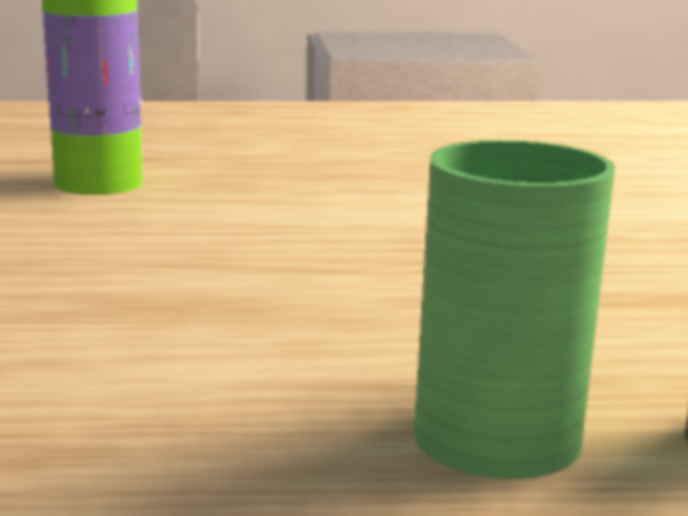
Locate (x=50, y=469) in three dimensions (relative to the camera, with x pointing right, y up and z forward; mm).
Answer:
(-109, -78, 430)

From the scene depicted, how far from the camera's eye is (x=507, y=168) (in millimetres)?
461

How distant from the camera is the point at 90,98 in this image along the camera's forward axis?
74.9cm

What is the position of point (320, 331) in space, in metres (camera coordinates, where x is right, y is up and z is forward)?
(-0.011, -0.035, 0.563)

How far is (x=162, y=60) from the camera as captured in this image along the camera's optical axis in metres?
1.764

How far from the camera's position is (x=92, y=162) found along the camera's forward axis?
0.762 meters

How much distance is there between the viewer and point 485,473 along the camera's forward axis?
0.435m

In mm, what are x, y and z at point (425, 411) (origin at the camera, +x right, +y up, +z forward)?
(31, -58, 447)

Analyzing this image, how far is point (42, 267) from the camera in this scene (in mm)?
636

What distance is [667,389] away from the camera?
0.513 metres

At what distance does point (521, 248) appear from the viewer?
0.406 meters

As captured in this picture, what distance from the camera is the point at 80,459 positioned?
17.24 inches
